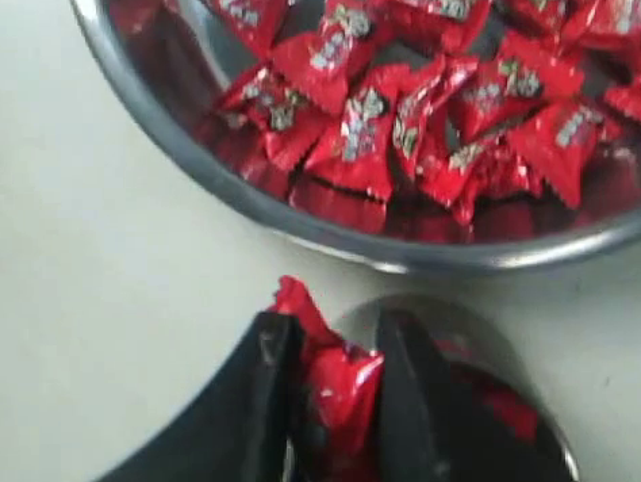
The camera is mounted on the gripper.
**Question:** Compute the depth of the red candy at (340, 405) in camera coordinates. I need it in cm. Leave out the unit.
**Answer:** 9.6

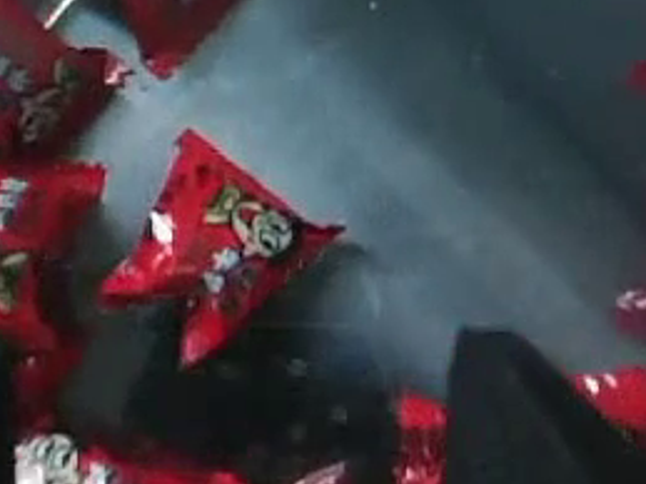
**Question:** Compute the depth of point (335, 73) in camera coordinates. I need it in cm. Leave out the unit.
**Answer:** 21.1

